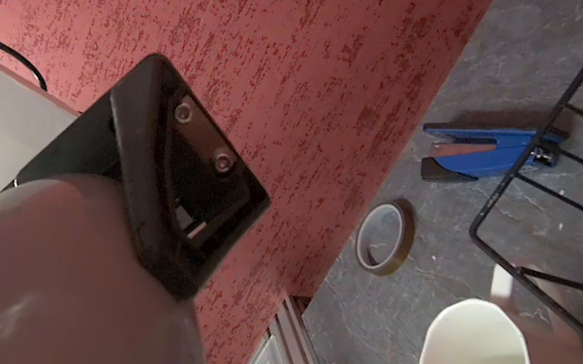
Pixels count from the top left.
Does pixel (137, 29) lie beyond 80 centimetres of the camera? (yes/no) No.
Depth of pixel (326, 79) from the viewer (centimetres)? A rough figure will do. Spell it out. Sixty-nine centimetres.
Estimate the distance between the camera and pixel (423, 295). (in centimetres) A rough figure will do. Spell it out. Fifty-six centimetres.
Which sits further from the lens, pixel (46, 35) or pixel (304, 104)? Pixel (304, 104).
Along the viewing direction, how far away is pixel (254, 302) (centimetres)? A rough figure will do. Spell it out. Eighty-one centimetres.
How much distance separates the camera from pixel (484, 303) (centimetres)? A rough figure will do. Spell it out. Thirty-five centimetres.
What is the distance between pixel (304, 104) and pixel (137, 29), measured point to point (centimetres)? A rough figure will do. Spell it out. Twenty-seven centimetres.
How far is pixel (484, 303) to pixel (326, 79) (centimetres)? A rough figure will do. Spell it out. Forty-one centimetres.
